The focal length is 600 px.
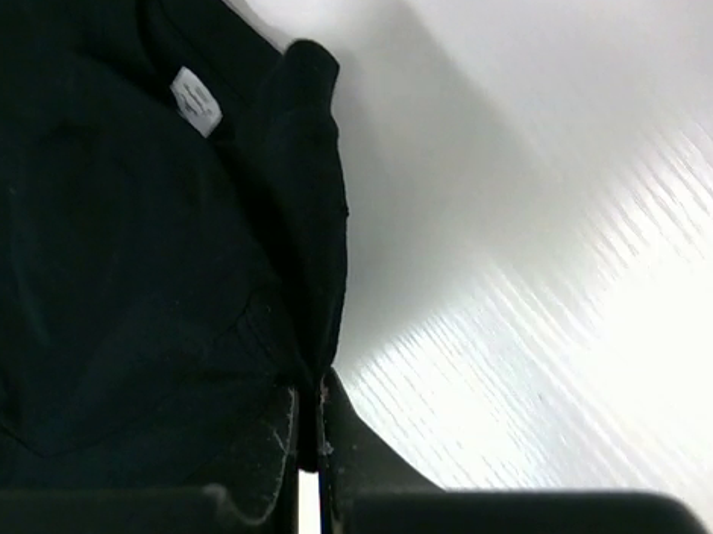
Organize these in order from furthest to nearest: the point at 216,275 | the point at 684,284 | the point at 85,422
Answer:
the point at 85,422 → the point at 216,275 → the point at 684,284

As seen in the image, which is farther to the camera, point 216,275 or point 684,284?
point 216,275

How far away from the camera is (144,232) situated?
236mm

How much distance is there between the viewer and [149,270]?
9.30 inches

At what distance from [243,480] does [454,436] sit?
168 millimetres

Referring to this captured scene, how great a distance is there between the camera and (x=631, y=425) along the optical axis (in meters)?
0.212

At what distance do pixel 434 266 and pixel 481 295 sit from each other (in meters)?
0.020

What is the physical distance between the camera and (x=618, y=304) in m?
0.207

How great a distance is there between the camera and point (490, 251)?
21.5cm

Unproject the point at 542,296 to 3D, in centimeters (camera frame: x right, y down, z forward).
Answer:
(6.6, 1.1, 21.5)

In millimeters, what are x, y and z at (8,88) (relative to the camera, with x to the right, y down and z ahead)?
(-149, -77, 247)

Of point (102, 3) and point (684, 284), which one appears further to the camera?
point (102, 3)

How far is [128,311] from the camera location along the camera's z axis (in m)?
0.241

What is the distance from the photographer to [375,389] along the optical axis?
0.789ft

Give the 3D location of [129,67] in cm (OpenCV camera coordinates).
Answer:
(-9.1, -8.0, 23.5)

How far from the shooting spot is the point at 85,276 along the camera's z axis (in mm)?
246

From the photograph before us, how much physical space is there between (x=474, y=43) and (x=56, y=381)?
22.1cm

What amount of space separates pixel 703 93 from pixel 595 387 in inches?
3.96

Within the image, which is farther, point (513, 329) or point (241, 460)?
point (513, 329)

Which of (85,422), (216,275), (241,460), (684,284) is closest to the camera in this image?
(241,460)

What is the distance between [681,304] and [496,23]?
0.111 meters

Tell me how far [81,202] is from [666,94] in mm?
219

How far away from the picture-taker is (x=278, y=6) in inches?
8.94
